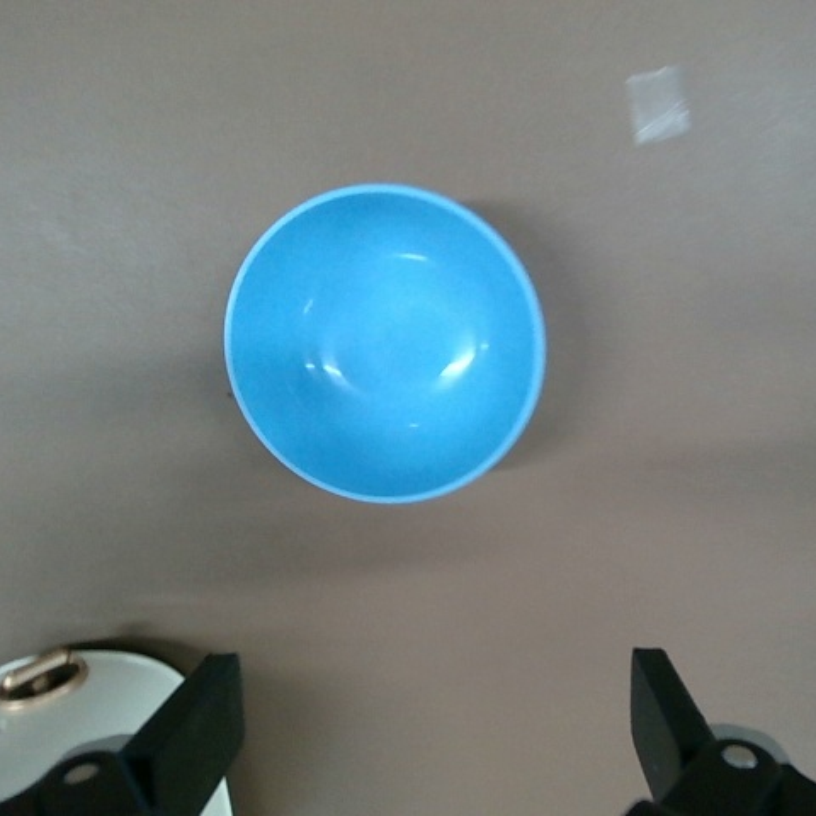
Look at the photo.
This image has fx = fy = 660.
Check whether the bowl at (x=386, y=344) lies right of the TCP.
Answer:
No
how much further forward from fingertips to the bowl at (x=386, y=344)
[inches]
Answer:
6.5 inches.
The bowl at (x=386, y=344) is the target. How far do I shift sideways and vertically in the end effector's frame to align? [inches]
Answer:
Left: 1.4 inches, up: 3.3 inches.
